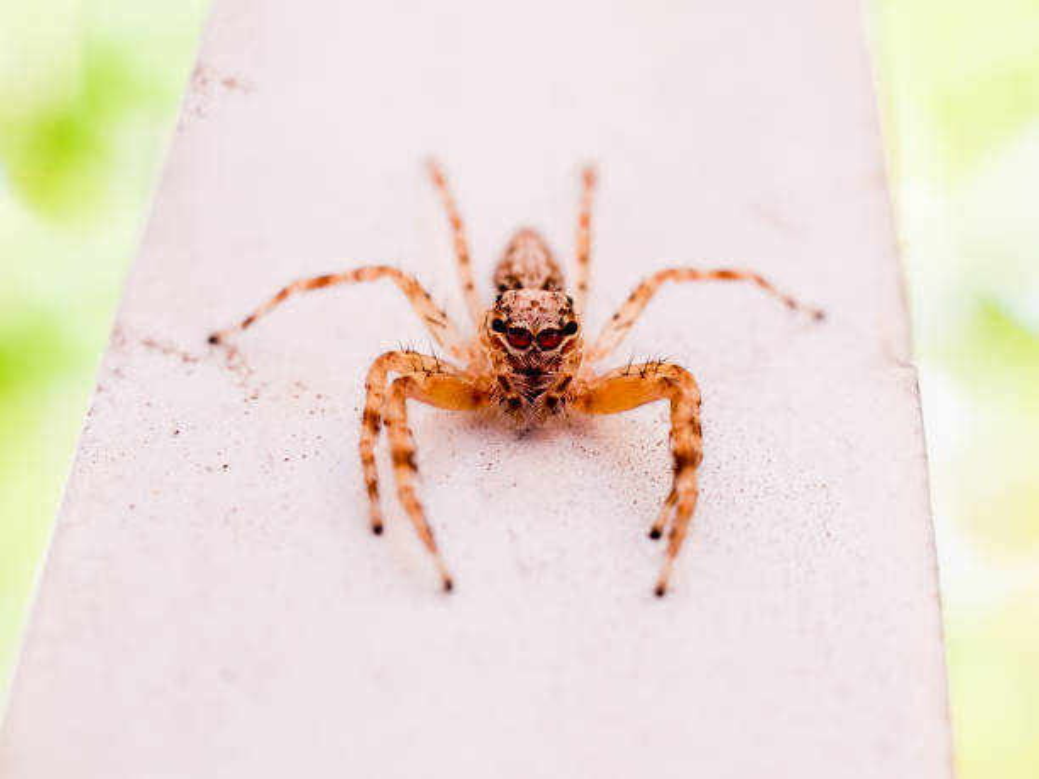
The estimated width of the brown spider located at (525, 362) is 2cm.
